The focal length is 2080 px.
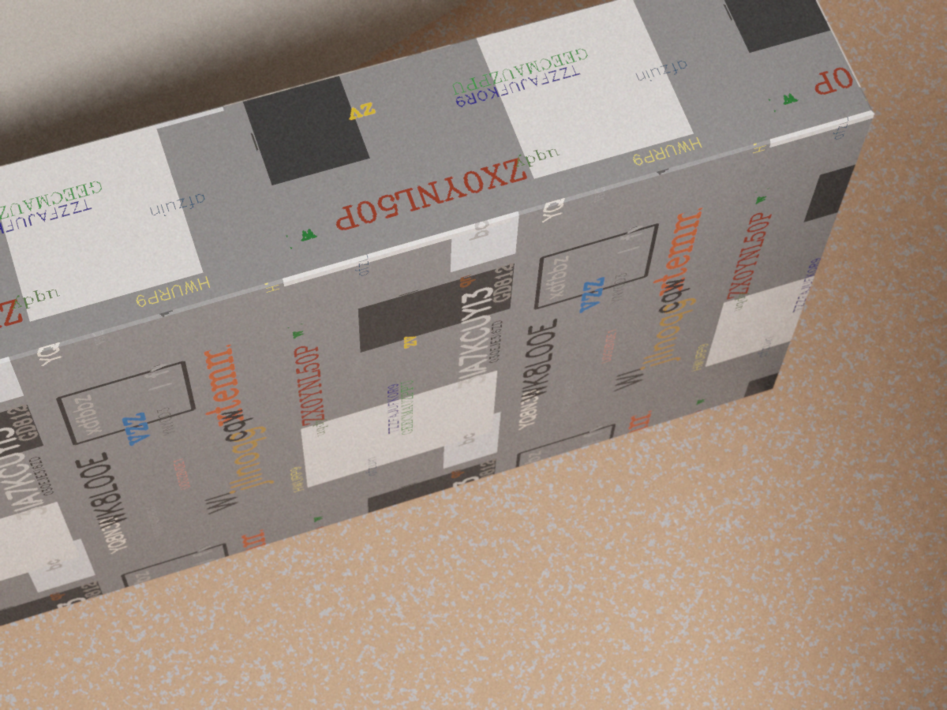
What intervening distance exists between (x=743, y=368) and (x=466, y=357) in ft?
0.398

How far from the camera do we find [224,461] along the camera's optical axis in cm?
61.5

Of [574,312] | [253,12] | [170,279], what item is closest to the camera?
[170,279]

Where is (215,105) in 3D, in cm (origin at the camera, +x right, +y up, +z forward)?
(-9.0, 8.7, 72.7)

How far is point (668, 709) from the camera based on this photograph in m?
0.664

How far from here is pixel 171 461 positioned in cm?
60.2

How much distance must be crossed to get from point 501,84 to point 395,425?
0.125 m

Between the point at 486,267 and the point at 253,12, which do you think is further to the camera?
the point at 253,12

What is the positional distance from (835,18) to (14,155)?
0.312 meters

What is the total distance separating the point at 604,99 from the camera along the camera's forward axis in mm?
556

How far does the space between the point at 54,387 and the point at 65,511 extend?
80 millimetres

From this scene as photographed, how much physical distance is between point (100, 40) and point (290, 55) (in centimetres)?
9.5

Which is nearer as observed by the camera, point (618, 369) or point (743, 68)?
point (743, 68)

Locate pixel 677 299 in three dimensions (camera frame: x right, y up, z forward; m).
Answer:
(0.061, 0.017, 0.621)

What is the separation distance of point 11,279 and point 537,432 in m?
0.209

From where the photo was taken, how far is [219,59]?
70.6cm

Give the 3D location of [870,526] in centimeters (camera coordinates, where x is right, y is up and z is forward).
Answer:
(13.2, -5.7, 69.4)

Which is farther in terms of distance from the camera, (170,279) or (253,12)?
(253,12)

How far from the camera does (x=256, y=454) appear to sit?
618 mm

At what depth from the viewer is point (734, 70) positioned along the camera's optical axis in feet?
1.842

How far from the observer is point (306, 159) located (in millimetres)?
546

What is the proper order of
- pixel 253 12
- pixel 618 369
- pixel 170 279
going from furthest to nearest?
1. pixel 253 12
2. pixel 618 369
3. pixel 170 279

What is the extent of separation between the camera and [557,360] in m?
0.632
